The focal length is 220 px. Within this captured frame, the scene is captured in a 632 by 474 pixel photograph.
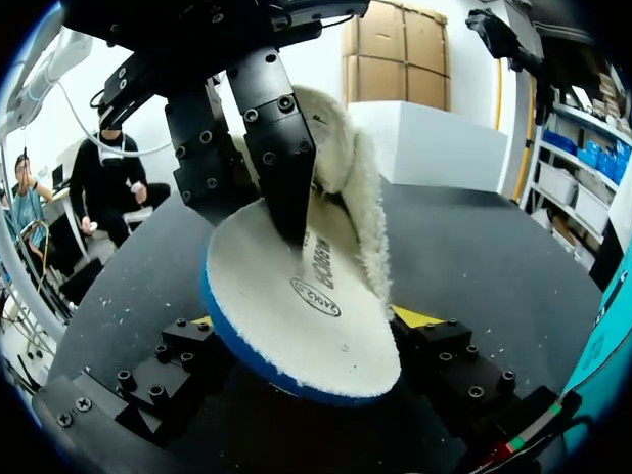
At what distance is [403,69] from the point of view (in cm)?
102.9

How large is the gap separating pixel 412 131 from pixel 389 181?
10.0cm

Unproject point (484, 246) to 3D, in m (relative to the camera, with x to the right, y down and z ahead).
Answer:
(0.193, 0.012, 0.193)

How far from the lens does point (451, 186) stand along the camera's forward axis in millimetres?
352

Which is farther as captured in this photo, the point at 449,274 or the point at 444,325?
the point at 449,274

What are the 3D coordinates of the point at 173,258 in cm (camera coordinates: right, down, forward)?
(-13.6, 2.1, 17.3)

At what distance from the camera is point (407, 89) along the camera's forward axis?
1.106m

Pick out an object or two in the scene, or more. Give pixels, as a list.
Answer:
- insole (298, 309)

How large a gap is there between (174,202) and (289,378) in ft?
1.118

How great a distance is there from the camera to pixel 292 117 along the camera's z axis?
68mm

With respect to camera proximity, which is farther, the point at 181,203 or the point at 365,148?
the point at 181,203

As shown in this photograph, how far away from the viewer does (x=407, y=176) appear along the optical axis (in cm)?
33.9

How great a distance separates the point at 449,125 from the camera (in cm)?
28.4

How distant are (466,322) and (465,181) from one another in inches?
13.61

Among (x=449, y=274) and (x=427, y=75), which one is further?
(x=427, y=75)

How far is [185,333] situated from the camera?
0.216ft

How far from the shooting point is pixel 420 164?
326 mm

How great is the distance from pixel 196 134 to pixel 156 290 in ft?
0.456
